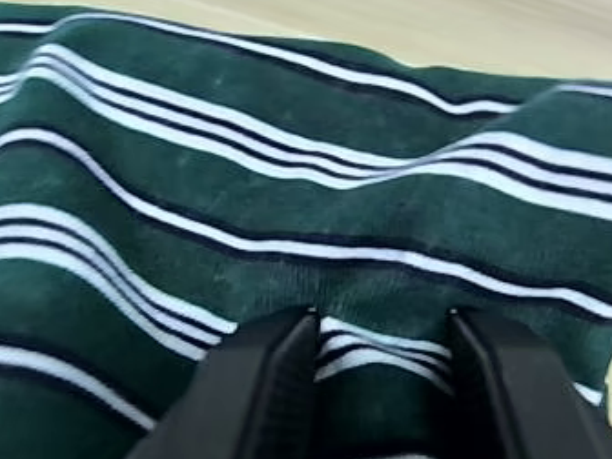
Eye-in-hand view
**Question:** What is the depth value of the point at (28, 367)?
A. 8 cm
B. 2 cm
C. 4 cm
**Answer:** A.

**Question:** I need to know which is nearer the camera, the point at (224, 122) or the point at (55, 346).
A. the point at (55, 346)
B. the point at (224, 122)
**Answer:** A.

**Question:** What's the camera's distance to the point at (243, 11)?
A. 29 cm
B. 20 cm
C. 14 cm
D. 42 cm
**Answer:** B.

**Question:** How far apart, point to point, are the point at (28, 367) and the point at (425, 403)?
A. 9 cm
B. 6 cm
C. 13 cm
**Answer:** B.

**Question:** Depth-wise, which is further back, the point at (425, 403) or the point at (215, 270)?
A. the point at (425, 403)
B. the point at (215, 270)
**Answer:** B.

